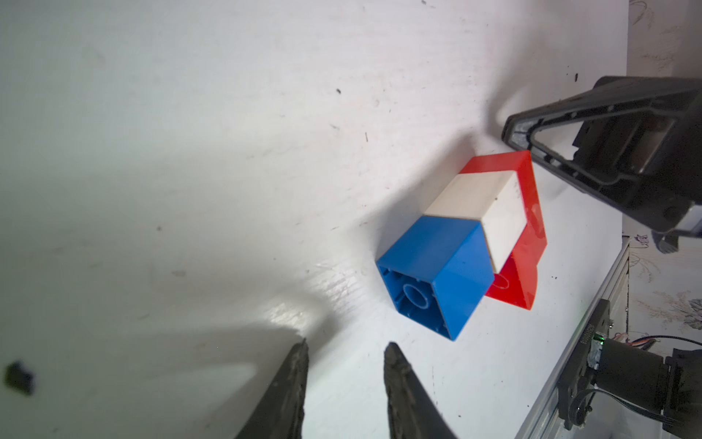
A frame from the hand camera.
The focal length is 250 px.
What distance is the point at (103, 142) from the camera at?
61mm
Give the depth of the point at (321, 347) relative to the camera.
104mm
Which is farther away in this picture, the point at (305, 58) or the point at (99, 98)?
the point at (305, 58)
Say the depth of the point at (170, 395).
75mm
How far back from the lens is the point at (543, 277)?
246mm
